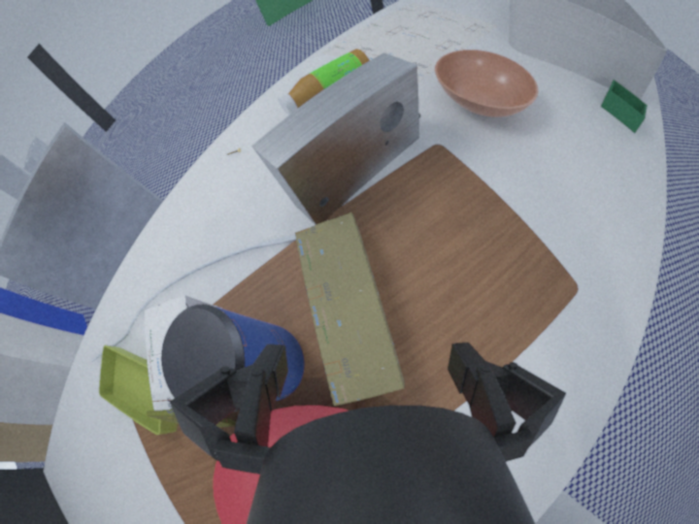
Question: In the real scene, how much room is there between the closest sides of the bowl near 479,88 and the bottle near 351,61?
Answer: 95 millimetres

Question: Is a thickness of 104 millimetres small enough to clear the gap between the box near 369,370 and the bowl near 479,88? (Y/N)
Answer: Y

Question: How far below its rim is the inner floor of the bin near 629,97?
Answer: 33 millimetres

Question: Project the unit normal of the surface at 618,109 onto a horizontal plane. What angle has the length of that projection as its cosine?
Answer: 0°

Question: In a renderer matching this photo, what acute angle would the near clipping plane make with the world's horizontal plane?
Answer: 22°

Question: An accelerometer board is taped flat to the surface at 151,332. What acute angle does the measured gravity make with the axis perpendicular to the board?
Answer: 0°

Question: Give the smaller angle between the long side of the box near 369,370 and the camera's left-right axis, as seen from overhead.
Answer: 75°

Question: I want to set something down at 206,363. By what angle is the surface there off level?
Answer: 0°

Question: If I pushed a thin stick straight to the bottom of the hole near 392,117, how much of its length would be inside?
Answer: 9 millimetres

